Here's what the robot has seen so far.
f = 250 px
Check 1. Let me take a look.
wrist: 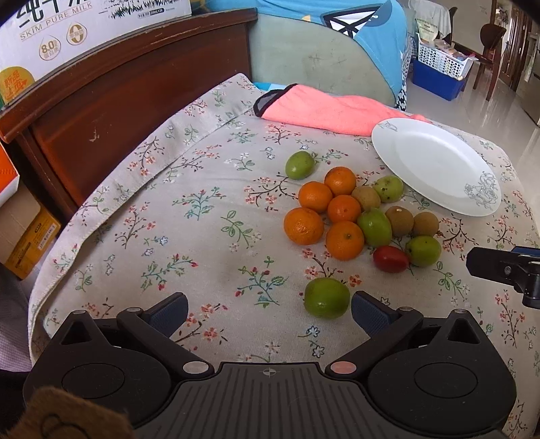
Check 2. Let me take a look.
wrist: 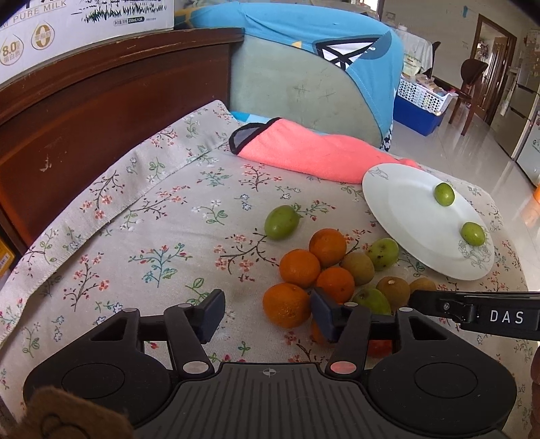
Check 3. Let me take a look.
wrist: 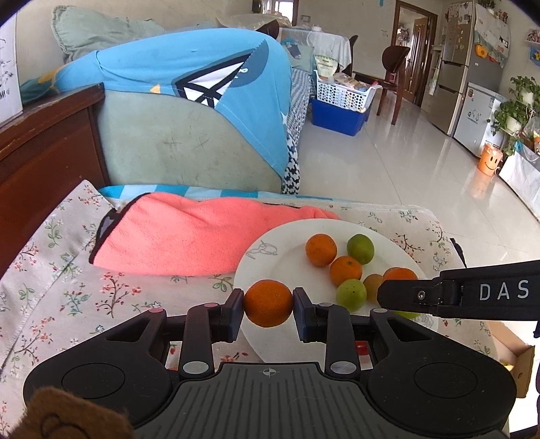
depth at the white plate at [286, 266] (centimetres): 25.2
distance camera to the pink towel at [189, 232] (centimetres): 25.4
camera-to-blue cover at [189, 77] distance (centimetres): 27.7
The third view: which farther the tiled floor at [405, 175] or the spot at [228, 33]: tiled floor at [405, 175]
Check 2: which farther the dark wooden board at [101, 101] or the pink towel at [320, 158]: pink towel
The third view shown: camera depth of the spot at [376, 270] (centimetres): 25.7
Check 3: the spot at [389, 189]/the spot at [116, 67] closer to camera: spot at [116, 67]
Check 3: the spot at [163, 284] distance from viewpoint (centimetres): 23.3
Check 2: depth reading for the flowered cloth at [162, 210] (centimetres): 24.9
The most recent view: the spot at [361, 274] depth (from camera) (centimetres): 23.1
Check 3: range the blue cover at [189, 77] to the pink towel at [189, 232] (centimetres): 21.0
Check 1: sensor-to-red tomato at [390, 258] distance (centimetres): 18.8
